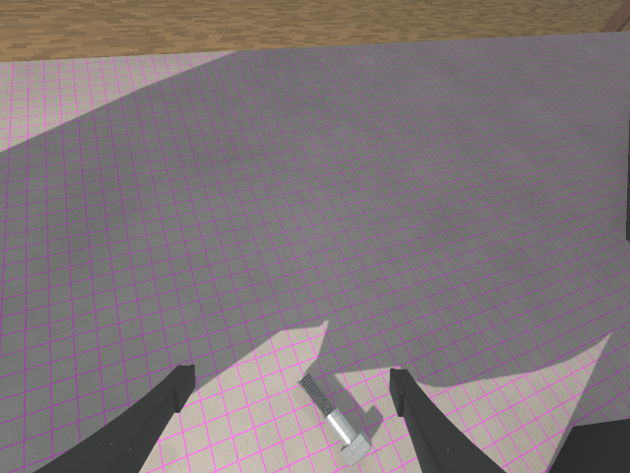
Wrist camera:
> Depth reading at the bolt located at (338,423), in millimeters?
160mm.
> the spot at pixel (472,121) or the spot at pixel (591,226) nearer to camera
The spot at pixel (591,226).
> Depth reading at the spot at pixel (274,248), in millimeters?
217mm.
